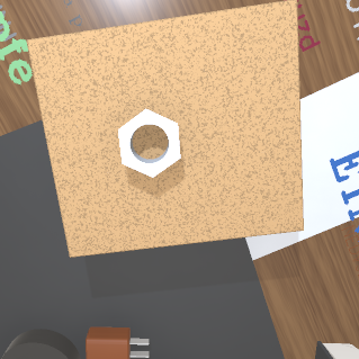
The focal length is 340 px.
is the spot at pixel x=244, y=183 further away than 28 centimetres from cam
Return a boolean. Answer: false
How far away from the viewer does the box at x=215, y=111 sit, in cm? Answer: 20.0 centimetres
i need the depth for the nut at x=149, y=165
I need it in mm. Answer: 186 millimetres
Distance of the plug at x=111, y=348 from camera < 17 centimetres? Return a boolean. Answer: false
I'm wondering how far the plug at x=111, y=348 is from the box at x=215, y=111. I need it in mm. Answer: 209 millimetres
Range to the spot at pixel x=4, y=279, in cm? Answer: 27.8 centimetres
